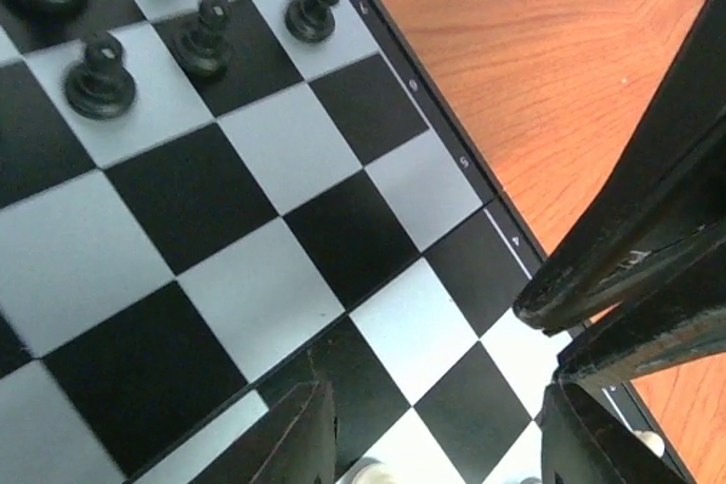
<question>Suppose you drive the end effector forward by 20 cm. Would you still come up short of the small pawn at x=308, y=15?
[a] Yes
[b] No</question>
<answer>[b]</answer>
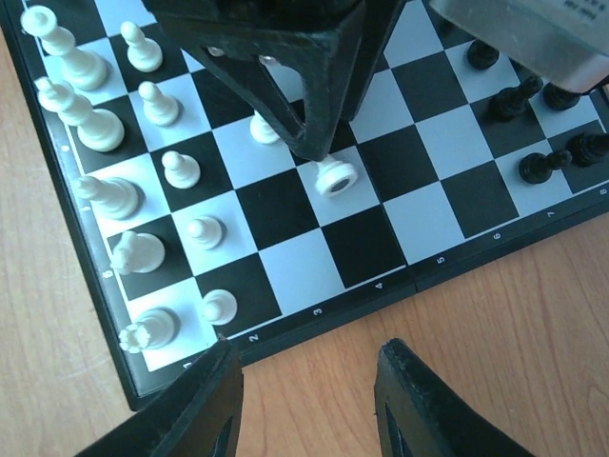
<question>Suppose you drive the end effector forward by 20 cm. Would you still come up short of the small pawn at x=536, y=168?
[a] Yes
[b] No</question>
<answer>[b]</answer>
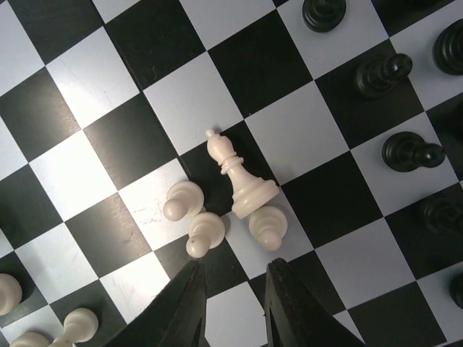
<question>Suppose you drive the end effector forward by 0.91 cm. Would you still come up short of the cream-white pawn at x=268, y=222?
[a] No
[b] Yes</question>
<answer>[b]</answer>
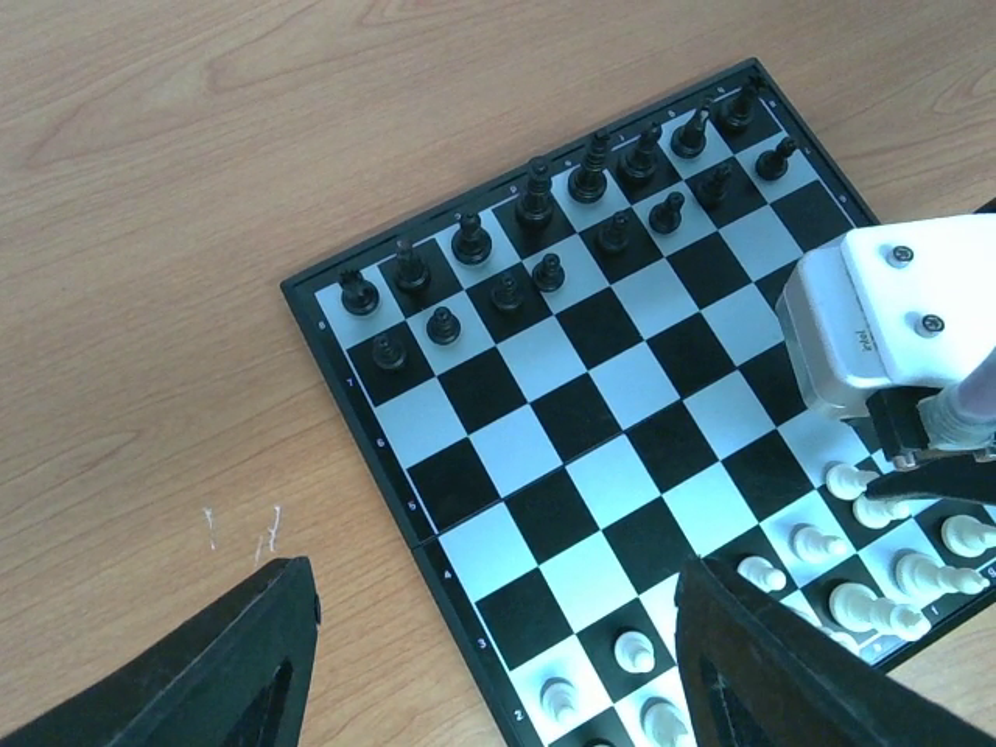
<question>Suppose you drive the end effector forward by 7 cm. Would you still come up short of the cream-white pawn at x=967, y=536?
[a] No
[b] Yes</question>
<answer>[b]</answer>
